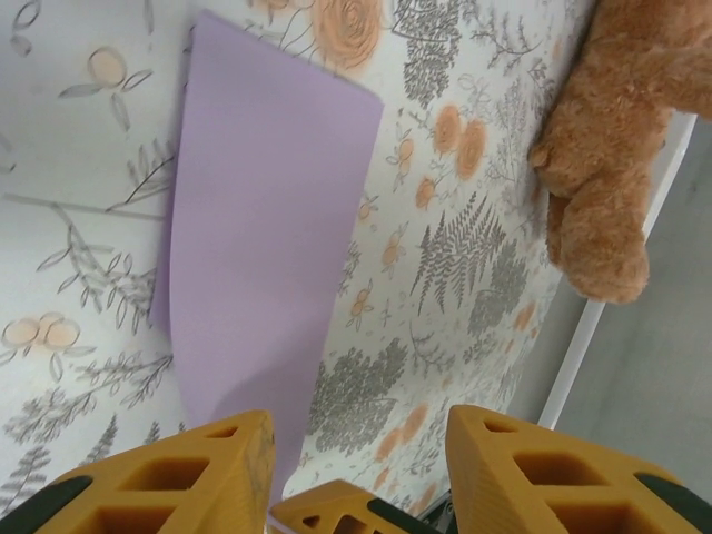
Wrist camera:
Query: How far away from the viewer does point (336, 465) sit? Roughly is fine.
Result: 30 centimetres
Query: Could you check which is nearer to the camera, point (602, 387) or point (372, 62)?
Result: point (372, 62)
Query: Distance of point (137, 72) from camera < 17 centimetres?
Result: yes
